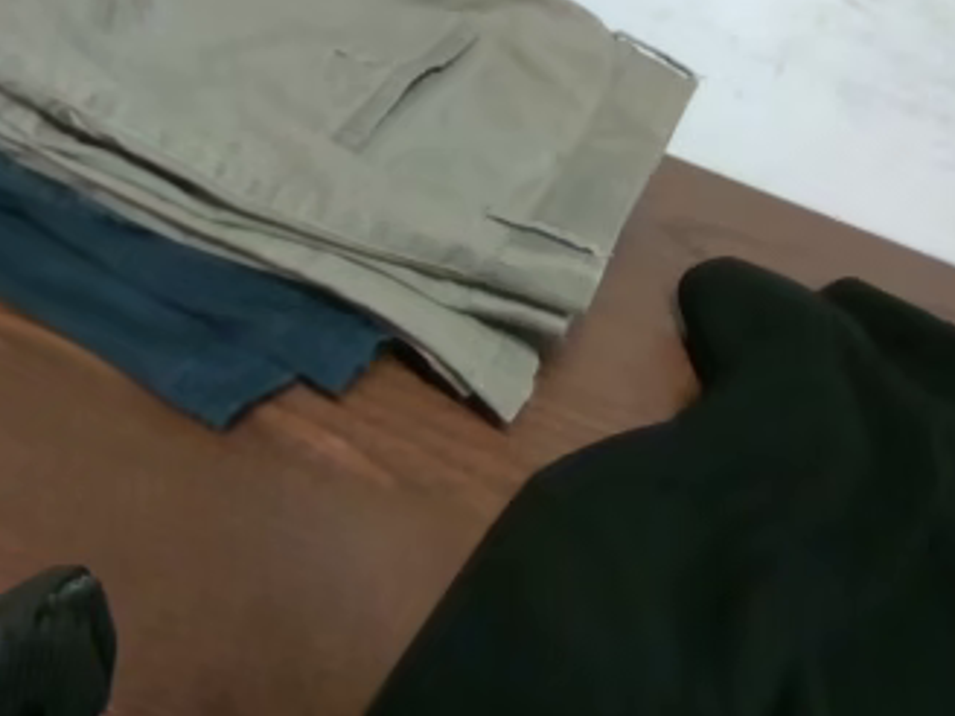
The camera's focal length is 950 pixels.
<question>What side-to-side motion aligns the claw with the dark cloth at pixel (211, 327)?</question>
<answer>I need to move sideways to line up with the dark cloth at pixel (211, 327), and the move is 118 mm to the left.</answer>
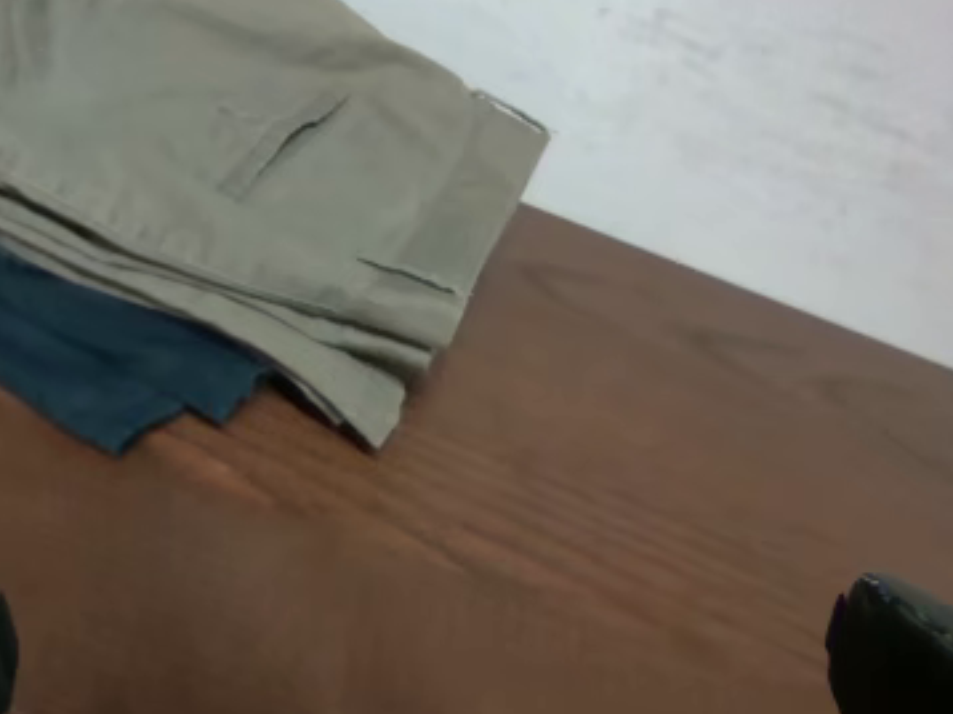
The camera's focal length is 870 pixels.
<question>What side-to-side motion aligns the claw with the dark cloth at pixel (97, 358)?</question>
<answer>I need to move sideways to line up with the dark cloth at pixel (97, 358), and the move is 121 mm to the left.</answer>
